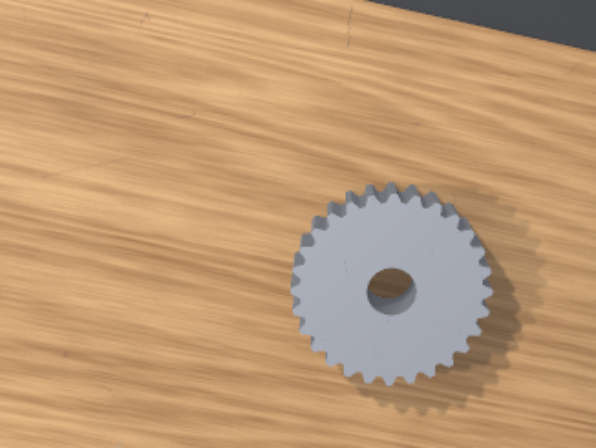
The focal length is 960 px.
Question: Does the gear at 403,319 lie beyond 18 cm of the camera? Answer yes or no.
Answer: Yes

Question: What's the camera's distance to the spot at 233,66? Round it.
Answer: Around 23 cm.

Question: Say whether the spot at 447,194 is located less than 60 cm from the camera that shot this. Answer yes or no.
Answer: Yes

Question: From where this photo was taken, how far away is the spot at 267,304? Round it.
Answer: Its depth is about 25 cm.

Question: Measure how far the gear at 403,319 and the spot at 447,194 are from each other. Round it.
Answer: approx 3 cm

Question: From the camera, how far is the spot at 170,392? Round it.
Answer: I'd estimate 26 cm.

